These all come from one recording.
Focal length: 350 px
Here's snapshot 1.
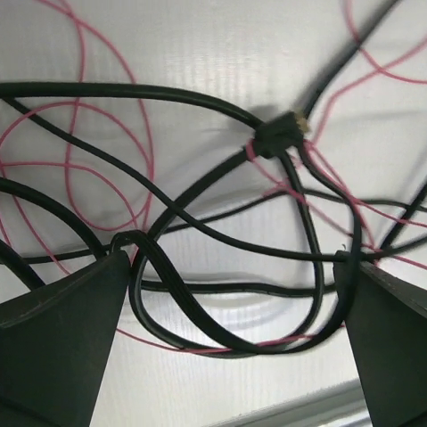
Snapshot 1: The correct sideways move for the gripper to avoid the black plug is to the left.
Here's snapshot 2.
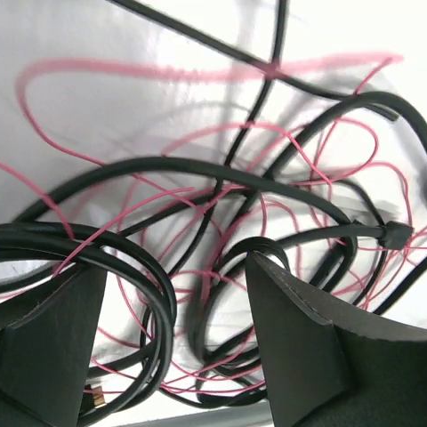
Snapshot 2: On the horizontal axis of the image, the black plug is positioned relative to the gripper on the right.
